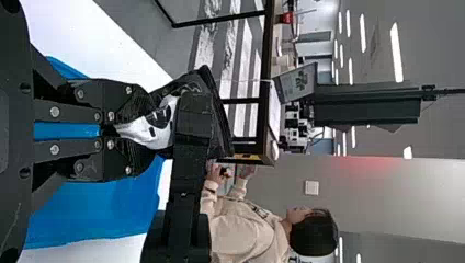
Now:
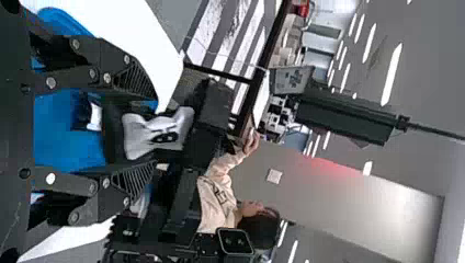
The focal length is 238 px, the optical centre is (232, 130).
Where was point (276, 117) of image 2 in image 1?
[295, 131]
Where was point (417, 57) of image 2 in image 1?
[417, 29]
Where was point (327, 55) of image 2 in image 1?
[325, 58]
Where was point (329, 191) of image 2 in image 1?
[375, 187]
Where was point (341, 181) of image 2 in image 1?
[384, 173]
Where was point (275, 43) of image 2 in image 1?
[271, 54]
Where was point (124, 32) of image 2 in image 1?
[122, 73]
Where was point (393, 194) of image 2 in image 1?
[447, 172]
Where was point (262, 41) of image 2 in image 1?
[258, 61]
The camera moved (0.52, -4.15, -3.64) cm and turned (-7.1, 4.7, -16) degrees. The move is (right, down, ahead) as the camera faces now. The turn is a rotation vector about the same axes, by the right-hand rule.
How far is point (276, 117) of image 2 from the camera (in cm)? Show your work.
In image 1: (295, 131)
Lens distortion: small
Without the rotation = (295, 131) rotated by (7.1, -4.7, 16) degrees = (276, 116)
Disparity in y = 116 - 117 = -1 px, too small to triangulate
Estimated depth: about 866.8 cm
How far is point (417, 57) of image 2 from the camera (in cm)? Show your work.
In image 1: (417, 29)
Lens distortion: small
Without the rotation = (417, 29) rotated by (7.1, -4.7, 16) degrees = (419, 53)
Disparity in y = 53 - 57 = -4 px, too small to triangulate
Estimated depth: about 370.4 cm
